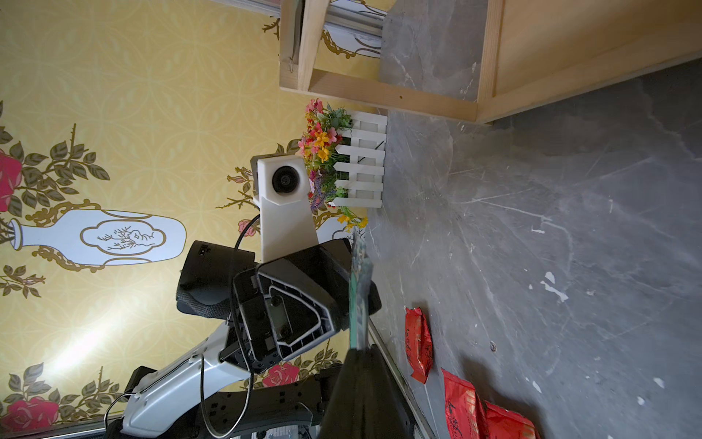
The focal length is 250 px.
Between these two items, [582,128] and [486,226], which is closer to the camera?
[582,128]

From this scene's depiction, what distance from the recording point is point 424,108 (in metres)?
0.26

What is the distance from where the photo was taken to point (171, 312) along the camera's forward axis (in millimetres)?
660

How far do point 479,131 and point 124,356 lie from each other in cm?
93.8

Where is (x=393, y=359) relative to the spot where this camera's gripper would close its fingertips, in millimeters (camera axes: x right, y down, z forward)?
(70, 208, 398)

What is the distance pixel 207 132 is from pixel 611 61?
712 mm

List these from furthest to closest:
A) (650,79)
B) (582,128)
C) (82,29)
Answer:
(82,29), (582,128), (650,79)

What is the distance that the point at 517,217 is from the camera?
0.25 metres

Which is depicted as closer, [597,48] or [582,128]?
[597,48]

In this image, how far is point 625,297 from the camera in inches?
6.62

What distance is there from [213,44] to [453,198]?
64.7 centimetres

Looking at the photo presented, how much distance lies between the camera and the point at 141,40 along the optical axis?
0.55 m

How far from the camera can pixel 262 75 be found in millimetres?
626

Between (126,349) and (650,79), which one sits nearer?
(650,79)

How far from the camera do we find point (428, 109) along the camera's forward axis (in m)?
0.26

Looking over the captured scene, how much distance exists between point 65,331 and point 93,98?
0.52 metres

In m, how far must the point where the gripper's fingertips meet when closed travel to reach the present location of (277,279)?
0.10

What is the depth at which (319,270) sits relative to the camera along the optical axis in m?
0.21

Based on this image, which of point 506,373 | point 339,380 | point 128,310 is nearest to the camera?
point 339,380

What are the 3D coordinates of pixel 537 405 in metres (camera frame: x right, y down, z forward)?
(0.160, 0.155, 0.221)

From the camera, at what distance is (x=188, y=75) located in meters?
0.58

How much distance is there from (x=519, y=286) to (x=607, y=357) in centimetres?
7.6

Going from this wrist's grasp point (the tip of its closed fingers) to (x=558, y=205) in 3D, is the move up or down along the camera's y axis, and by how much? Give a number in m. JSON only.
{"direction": "up", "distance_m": 0.063}

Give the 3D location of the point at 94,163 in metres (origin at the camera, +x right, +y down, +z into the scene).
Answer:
(-0.599, -0.120, 0.558)

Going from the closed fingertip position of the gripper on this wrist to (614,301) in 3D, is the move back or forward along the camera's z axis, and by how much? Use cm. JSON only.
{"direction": "forward", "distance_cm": 7.9}

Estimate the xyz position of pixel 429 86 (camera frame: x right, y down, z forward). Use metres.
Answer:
(0.119, -0.209, 0.412)

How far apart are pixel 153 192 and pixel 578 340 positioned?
2.624ft
